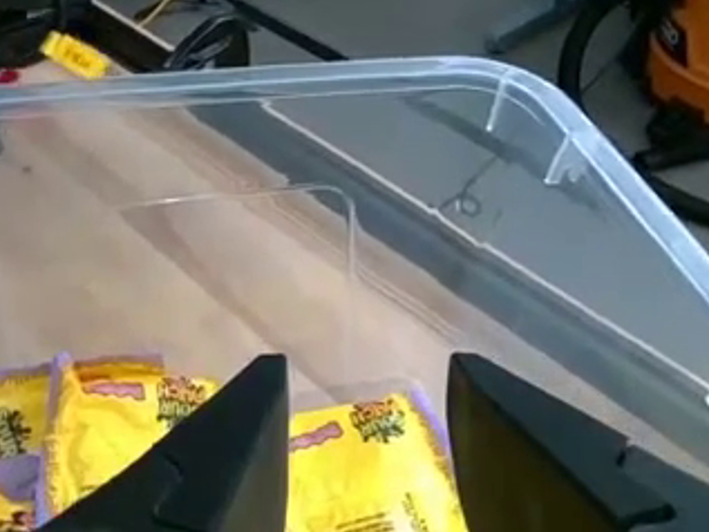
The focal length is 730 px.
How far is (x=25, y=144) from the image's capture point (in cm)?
22.8

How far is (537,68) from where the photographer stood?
2302mm

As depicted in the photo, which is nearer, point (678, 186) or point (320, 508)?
point (320, 508)

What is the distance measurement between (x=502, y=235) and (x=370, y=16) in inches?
93.30

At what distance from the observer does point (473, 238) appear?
306 mm

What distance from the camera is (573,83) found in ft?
6.794

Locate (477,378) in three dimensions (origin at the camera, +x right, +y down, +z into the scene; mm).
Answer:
(16, 15, 95)

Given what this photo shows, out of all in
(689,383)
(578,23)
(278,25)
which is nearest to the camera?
(689,383)

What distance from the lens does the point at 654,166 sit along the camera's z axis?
1.947m

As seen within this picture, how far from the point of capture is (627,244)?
20.8cm

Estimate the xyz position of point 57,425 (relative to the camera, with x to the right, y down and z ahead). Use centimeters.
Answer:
(-10.6, 5.7, 25.2)

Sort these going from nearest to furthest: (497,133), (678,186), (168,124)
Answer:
(168,124), (497,133), (678,186)

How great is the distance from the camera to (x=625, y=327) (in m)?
0.224

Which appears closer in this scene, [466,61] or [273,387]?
[273,387]

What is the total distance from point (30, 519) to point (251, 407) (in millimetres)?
191

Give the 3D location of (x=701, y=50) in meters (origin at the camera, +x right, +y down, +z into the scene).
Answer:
(0.902, -0.564, 1.935)

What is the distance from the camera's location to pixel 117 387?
0.887ft

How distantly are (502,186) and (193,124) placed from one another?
0.371 feet

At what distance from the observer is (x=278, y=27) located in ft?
7.774

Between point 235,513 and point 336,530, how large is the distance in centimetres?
21.7

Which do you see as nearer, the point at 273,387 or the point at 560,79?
the point at 273,387

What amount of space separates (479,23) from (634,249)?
8.179 ft

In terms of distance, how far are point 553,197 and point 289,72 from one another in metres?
0.095
